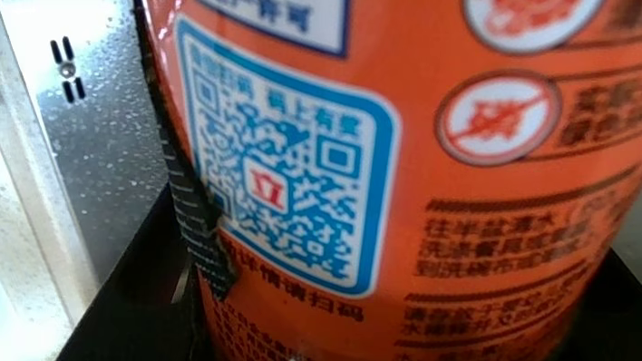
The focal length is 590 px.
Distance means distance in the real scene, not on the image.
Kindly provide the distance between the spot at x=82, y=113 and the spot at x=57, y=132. ~23 mm
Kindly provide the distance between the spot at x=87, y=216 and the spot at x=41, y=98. ~110 mm
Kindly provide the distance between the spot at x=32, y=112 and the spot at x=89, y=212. ~99 mm
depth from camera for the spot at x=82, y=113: ~435 mm
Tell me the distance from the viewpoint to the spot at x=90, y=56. ~421 mm
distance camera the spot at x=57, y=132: ~427 mm
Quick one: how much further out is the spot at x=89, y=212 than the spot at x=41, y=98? ~67 mm
